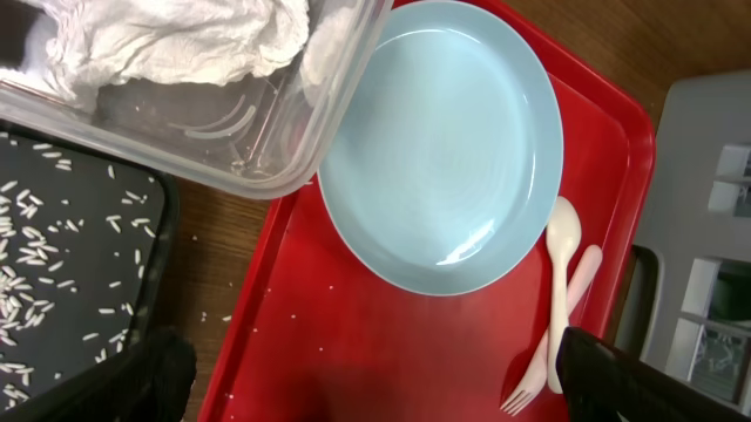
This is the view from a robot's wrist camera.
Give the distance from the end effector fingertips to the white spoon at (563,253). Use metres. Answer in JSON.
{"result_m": 0.256}
